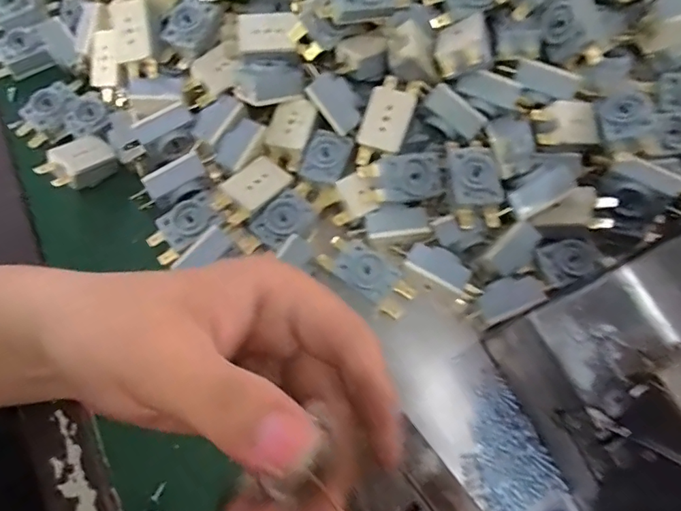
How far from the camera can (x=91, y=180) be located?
13.60 inches

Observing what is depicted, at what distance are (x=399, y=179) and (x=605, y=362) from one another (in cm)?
14.3

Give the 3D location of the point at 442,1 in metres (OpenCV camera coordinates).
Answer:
(0.064, -0.160, 0.313)

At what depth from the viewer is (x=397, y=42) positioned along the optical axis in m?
0.29

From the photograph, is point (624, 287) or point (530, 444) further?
point (530, 444)

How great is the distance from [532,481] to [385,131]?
0.706 ft

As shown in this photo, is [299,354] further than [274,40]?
No

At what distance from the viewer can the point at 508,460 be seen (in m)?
0.27

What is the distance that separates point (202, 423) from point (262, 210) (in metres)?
0.18

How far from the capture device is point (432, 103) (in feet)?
1.00

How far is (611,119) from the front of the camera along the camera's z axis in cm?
29.4

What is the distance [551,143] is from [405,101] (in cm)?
9.0

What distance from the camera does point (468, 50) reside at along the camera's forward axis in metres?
0.28

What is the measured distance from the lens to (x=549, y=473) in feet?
0.88

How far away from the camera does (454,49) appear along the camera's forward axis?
286 mm

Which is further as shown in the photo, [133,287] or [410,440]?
[410,440]

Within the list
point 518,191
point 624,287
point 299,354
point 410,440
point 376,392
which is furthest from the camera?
point 518,191

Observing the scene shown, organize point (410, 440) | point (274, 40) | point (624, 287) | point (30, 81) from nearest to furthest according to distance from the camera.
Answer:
point (624, 287), point (410, 440), point (274, 40), point (30, 81)

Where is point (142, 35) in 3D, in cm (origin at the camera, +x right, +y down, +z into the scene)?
(-12.7, -14.1, 31.9)

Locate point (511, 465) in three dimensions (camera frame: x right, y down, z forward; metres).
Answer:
(0.093, 0.115, 0.272)

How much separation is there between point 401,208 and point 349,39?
0.386ft

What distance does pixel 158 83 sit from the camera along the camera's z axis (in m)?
0.33

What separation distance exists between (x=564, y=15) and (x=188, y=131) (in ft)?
0.79
